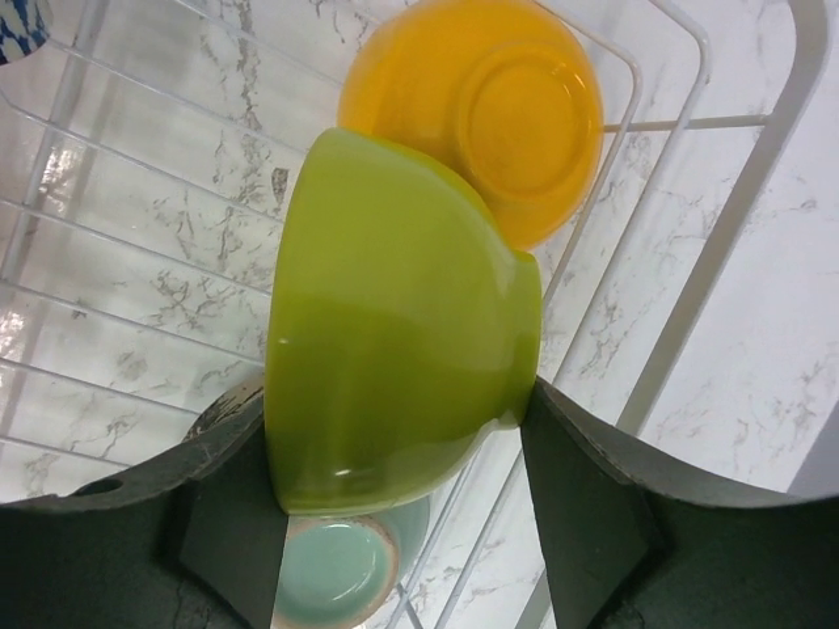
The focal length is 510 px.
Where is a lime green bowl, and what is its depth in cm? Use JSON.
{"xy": [403, 350], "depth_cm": 10.9}
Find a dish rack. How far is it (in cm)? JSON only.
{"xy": [140, 222], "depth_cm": 21.7}
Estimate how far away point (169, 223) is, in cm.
22.0
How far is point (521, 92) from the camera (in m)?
0.168
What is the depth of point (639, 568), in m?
0.068
